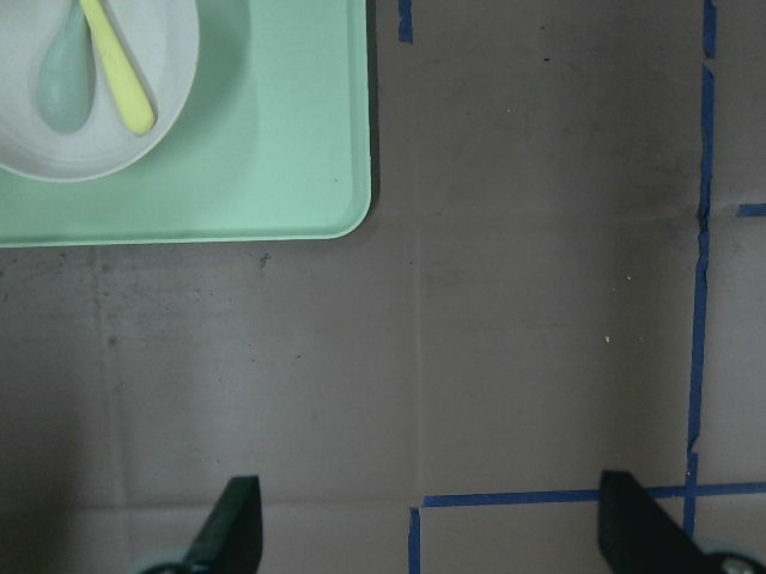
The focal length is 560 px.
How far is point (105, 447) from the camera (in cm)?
45.7
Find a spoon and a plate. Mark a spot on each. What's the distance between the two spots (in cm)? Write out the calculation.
Spoon: pixel (67, 72), depth ≈ 42.0 cm
Plate: pixel (158, 30), depth ≈ 41.9 cm
Difference in the image plane ≈ 7.6 cm
Depth difference = 42.0 − 41.9 = 0.1 cm
Total distance = √(difference in the image plane² + depth difference²) = √(7.6² + 0.1²) = 7.6 cm
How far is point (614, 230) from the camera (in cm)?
44.8
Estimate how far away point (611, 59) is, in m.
0.433
